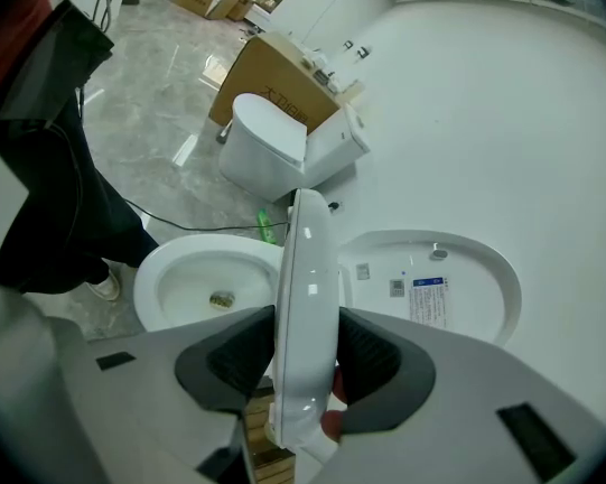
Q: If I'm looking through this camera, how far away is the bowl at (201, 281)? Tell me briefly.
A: Maybe 0.545 m.
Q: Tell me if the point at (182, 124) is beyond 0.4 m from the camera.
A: Yep.
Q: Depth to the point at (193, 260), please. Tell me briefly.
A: About 0.437 m from the camera.
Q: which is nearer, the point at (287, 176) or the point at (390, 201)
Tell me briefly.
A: The point at (390, 201), it seems.
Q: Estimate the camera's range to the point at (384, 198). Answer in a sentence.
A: Its depth is about 0.659 m.
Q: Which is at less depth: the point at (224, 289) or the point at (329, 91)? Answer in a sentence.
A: I'd say the point at (224, 289).
